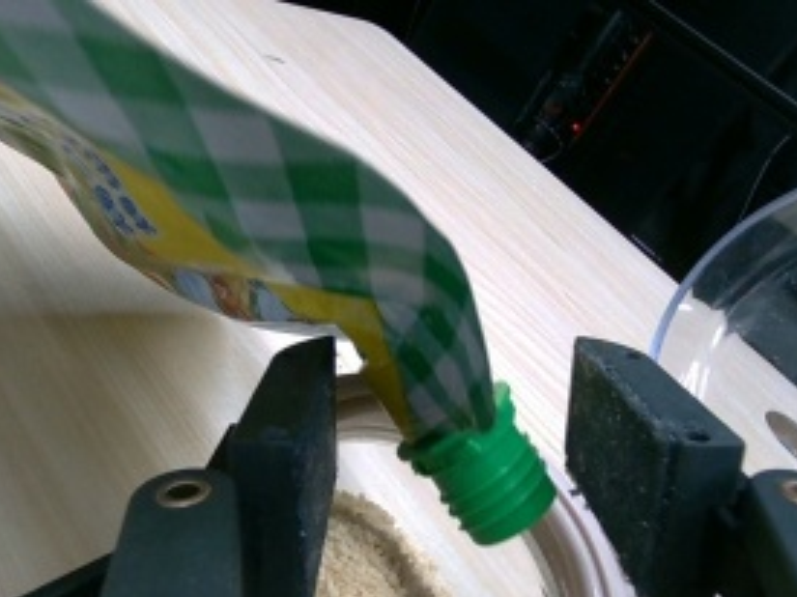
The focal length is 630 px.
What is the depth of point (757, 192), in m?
1.71
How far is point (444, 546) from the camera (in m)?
0.23
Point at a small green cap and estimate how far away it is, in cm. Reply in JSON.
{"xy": [482, 468], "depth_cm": 10.8}
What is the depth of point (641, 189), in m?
1.87
